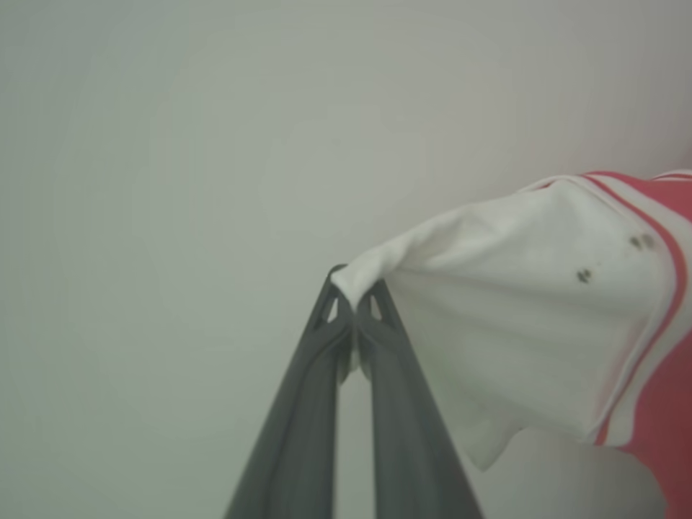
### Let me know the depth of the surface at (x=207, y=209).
12.6in

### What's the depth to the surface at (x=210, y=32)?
10.9in

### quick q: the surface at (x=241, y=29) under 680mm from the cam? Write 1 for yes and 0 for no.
1

